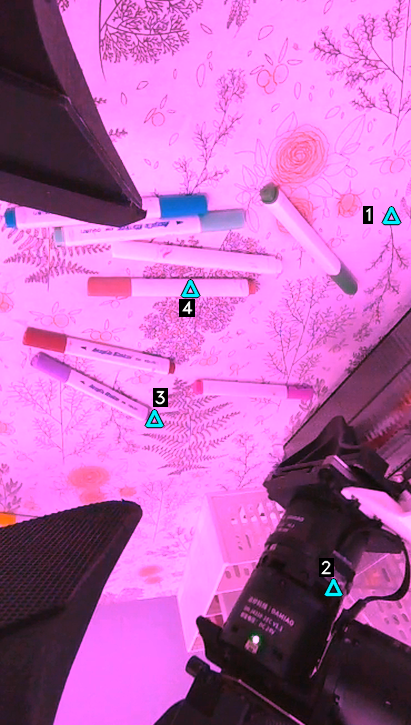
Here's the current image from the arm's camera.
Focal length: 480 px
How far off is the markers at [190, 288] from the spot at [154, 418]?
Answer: 15.8cm
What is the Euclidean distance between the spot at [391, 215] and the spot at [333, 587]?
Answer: 25.8cm
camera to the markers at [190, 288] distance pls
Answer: 34.5cm
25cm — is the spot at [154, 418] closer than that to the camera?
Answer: no
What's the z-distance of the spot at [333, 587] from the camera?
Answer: 28.9cm
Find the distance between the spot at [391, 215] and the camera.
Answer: 35.0cm
